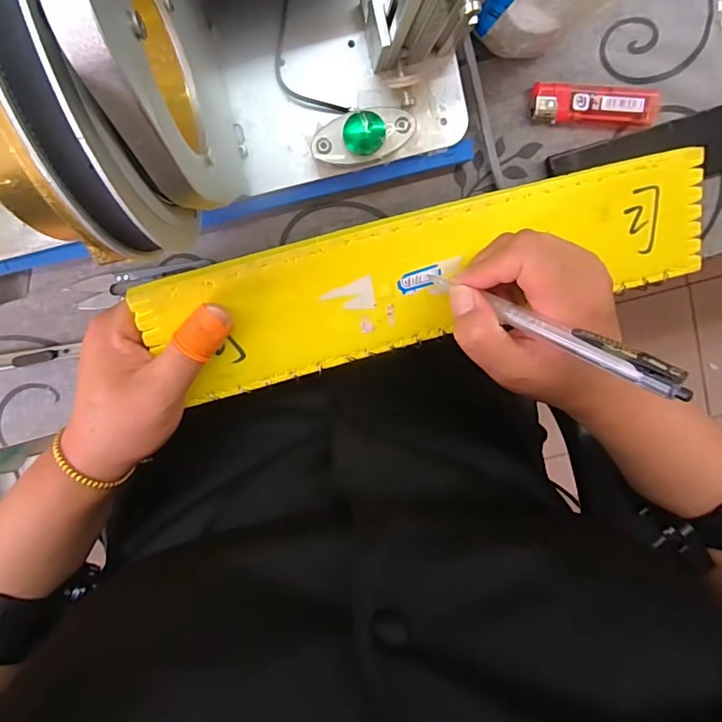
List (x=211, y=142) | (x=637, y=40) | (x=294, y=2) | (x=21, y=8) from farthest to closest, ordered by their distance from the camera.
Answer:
(x=637, y=40)
(x=294, y=2)
(x=211, y=142)
(x=21, y=8)

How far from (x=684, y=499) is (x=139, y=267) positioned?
369 mm

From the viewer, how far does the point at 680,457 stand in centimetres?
30.4

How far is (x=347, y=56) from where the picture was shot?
0.850ft

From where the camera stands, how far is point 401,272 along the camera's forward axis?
0.28m

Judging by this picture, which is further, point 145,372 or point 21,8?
point 145,372

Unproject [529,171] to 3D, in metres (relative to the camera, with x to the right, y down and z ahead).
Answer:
(0.110, -0.127, 0.308)

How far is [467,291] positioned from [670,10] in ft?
0.77

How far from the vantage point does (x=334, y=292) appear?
27.6 cm

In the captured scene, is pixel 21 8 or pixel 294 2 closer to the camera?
pixel 21 8

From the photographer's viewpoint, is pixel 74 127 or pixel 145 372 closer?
pixel 74 127

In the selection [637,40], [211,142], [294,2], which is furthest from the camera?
[637,40]

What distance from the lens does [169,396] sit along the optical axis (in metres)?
0.25

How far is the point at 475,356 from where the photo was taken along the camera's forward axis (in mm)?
261

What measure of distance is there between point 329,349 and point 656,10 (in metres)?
0.30

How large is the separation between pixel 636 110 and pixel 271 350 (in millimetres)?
273

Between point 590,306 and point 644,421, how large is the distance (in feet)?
0.30

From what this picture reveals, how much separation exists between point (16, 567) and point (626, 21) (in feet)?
1.63

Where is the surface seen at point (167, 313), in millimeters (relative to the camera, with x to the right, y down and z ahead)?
(-107, -27, 250)

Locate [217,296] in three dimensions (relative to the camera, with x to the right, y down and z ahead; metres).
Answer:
(-0.081, -0.037, 0.255)

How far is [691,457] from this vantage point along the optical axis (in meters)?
0.30

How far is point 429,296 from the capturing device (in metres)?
0.30

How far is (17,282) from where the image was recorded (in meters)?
0.30
